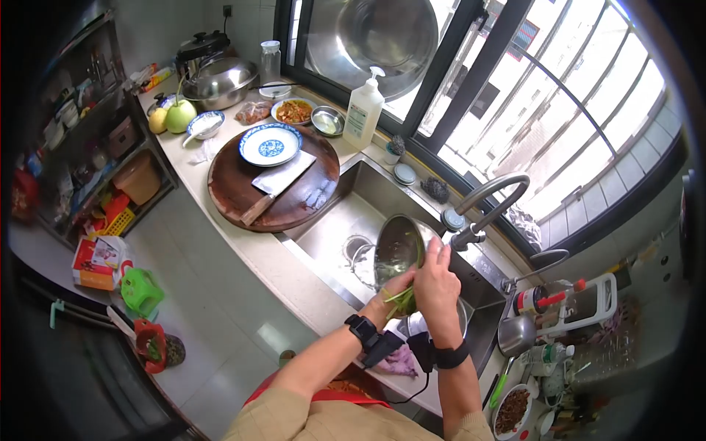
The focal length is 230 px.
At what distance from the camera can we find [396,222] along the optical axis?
564mm

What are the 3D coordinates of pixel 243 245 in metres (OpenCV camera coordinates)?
(-0.268, 0.042, 0.509)

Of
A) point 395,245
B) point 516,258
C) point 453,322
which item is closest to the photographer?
point 453,322

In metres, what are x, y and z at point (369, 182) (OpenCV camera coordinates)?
(0.061, -0.163, 0.794)

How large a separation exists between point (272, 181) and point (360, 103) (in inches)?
13.07

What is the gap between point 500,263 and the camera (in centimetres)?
65.9

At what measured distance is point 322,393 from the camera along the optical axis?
1.310ft

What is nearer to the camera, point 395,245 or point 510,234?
point 395,245

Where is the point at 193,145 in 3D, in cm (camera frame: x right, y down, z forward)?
(-55.2, -28.7, 60.1)

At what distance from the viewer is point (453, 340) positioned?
0.946 ft

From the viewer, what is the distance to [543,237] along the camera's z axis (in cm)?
68.3

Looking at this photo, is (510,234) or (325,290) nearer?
(325,290)

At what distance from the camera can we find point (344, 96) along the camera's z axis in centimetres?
76.6

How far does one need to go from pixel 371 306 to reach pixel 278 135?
552mm

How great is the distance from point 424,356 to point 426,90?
0.642 m

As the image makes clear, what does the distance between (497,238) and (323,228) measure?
612 mm

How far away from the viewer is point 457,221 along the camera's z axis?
0.676 meters

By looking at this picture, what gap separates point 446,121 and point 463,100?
9.5cm

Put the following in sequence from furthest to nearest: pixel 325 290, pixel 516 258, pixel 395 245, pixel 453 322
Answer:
pixel 516 258 → pixel 395 245 → pixel 325 290 → pixel 453 322

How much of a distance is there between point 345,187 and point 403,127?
303mm

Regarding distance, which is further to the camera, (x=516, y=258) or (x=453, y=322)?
(x=516, y=258)

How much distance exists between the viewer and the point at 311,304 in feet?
1.605

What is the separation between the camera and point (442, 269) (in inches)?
13.34
